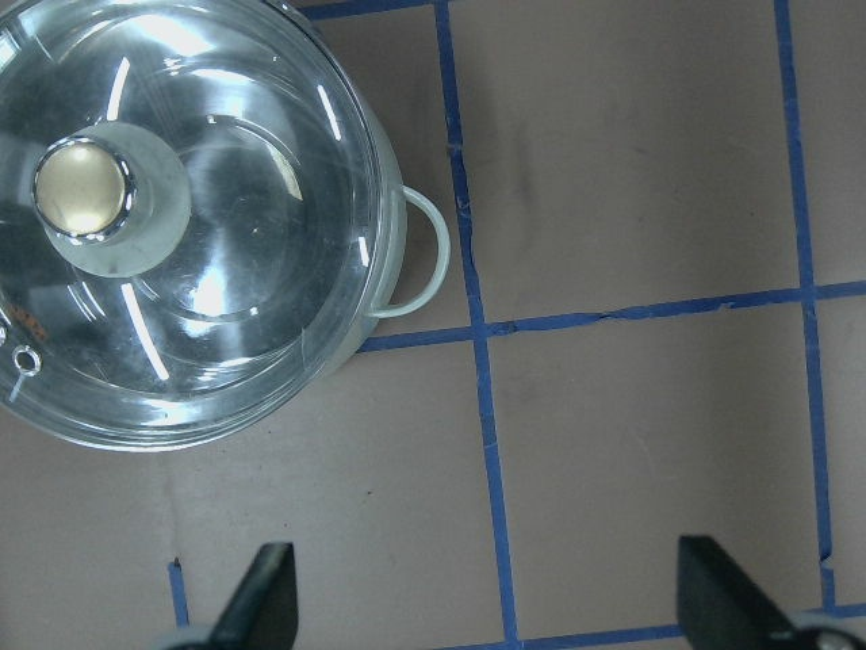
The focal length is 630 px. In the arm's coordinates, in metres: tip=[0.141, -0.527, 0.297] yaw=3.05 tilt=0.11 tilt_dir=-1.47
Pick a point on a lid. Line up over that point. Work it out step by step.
Lid: pixel (142, 183)
Spot straight below the gripper: (463, 404)
Offset right in the image ~ -0.139 m
Offset up in the image ~ 0.122 m
Image right, in the arm's axes = (cos(yaw), sin(yaw)) = (cos(3.05), sin(3.05)) = (-0.996, 0.091)
Image up, in the arm's axes = (-sin(yaw), cos(yaw)) = (-0.091, -0.996)
Move = offset right * image right + offset up * image up = -0.139 * (-0.996, 0.091) + 0.122 * (-0.091, -0.996) = (0.127, -0.134) m
Goal = tip + move = (0.141, -0.527) + (0.127, -0.134) = (0.268, -0.661) m
Distance to move = sqrt(0.127**2 + (-0.134)**2) = 0.185 m
Lined up to begin with (within 0.02 m)? 0.185 >= 0.02, so no
